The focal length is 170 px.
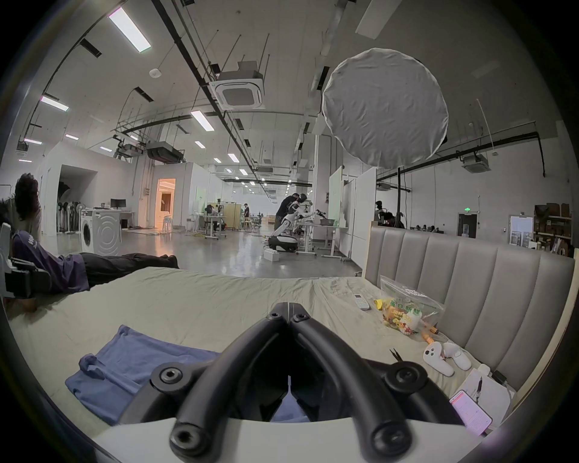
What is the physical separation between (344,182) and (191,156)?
22.298 ft

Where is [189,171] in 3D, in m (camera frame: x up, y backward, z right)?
(2.522, -6.143, -4.232)

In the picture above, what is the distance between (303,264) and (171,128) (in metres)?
7.329

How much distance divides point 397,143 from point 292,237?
137.76 inches

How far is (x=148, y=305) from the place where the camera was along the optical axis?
48.8cm

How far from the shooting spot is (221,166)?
24.228 ft

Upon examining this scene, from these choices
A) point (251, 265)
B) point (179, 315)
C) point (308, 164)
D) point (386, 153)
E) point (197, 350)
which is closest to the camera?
point (197, 350)

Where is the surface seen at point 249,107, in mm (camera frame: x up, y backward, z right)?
(2787, -3104, -904)

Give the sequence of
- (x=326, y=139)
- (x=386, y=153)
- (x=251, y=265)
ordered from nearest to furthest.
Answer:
(x=386, y=153)
(x=251, y=265)
(x=326, y=139)

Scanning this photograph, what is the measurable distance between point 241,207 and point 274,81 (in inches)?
194.24

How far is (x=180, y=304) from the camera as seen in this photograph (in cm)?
56.7

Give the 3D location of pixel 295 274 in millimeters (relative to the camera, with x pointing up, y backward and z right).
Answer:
(-658, -2569, 92)

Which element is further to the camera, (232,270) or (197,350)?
(232,270)

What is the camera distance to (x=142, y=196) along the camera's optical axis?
17.659 ft

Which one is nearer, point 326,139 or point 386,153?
point 386,153

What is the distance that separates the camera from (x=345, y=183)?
4.135m

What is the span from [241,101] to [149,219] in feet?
20.678

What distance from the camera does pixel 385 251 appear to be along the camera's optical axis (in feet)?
2.748

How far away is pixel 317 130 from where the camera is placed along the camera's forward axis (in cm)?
473.1

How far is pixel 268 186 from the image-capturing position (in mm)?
7213

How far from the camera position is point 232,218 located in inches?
272.81

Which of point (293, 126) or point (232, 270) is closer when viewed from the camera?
point (232, 270)

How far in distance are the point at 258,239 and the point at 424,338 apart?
557.1cm
